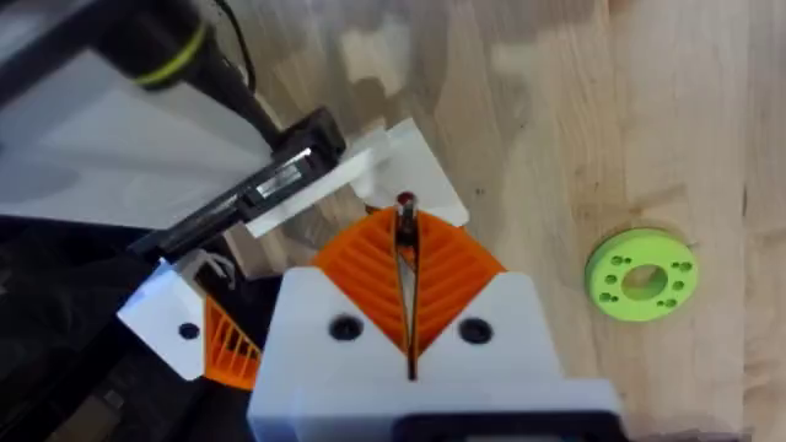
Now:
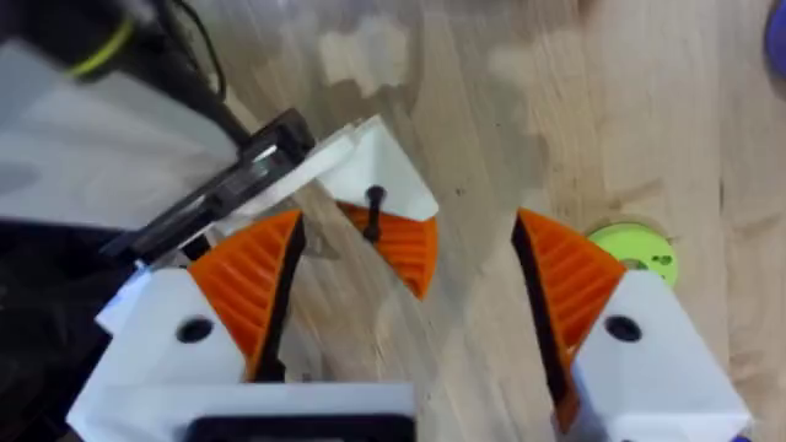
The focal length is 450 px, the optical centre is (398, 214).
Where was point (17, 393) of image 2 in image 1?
[23, 378]
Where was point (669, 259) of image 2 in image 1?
[689, 266]
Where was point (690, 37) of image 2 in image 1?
[722, 41]
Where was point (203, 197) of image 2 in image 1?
[234, 198]
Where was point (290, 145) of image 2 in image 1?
[326, 149]
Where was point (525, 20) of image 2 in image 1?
[553, 20]
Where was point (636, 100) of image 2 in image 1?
[663, 104]
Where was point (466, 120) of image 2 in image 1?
[488, 121]
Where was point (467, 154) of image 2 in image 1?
[488, 154]
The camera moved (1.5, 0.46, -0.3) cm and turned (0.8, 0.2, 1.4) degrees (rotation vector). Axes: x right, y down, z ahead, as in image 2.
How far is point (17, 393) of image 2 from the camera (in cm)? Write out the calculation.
In image 1: (23, 378)
Lens distortion: small
With the camera's turn undone = (23, 378) rotated by (-0.8, -0.2, -1.4) degrees = (23, 395)
Disparity in x = 23 - 17 = 6 px, too small to triangulate
Depth ≈ 112.7 cm
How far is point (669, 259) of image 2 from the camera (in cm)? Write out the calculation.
In image 1: (689, 266)
Lens distortion: small
With the camera's turn undone = (689, 266) rotated by (-0.8, -0.2, -1.4) degrees = (688, 265)
Disparity in x = 688 - 669 = 19 px
Pixels from centre = 688 - 398 = 290 px
Depth = (focal length * move right - pixels from centre * move ahead) / disparity = (450 * 1.5 - 290 * (-0.3)) / 19 = (675 - (-87)) / 19 = 762 / 19 = 40.1 cm
